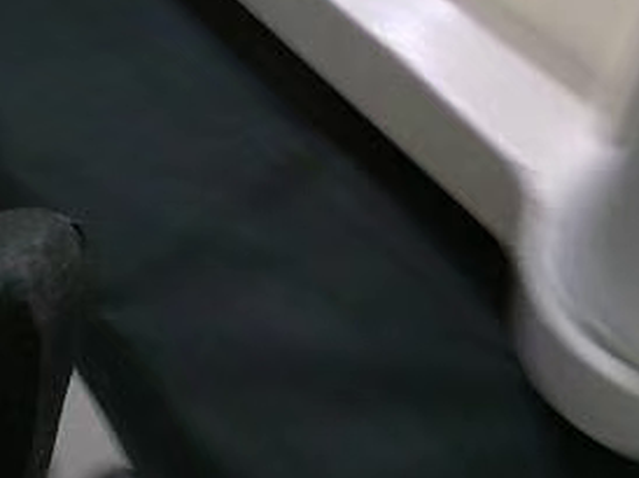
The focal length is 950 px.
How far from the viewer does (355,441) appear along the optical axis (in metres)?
0.183

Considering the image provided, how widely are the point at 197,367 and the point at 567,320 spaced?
0.074 meters

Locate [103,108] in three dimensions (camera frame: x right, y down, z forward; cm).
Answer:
(-5.3, -3.2, 23.0)

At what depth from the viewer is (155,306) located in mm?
202

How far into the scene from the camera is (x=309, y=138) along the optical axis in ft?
0.723

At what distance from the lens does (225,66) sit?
23.4cm

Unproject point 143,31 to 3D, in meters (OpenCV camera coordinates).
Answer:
(-0.046, -0.054, 0.243)

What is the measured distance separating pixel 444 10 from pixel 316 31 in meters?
0.036

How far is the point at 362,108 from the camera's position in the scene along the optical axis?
21.8cm

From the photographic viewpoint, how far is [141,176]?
0.218 m

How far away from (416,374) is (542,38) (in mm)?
90

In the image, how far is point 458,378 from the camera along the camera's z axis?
187 millimetres

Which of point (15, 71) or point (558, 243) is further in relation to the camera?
point (15, 71)

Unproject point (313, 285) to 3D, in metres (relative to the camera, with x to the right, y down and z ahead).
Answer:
(-0.001, 0.009, 0.200)

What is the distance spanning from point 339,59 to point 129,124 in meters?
0.054

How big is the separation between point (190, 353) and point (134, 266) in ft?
0.081

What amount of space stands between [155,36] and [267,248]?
7.2cm

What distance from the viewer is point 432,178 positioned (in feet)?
0.685

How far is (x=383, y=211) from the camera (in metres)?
0.209
